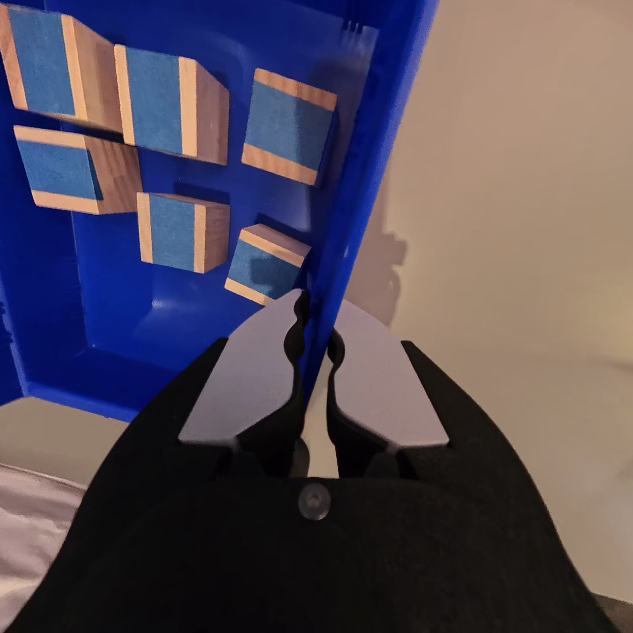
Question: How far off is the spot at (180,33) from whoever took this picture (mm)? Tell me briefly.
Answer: Approximately 143 mm.

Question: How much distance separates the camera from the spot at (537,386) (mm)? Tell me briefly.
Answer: The spot at (537,386) sits about 216 mm away.

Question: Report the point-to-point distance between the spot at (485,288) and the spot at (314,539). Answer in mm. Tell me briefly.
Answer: Around 198 mm.

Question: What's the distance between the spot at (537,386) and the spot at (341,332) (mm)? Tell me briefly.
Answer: Around 214 mm.

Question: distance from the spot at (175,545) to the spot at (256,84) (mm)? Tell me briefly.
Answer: That's roughly 166 mm.

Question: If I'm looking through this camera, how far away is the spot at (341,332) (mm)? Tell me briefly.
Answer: Somewhere near 98 mm.

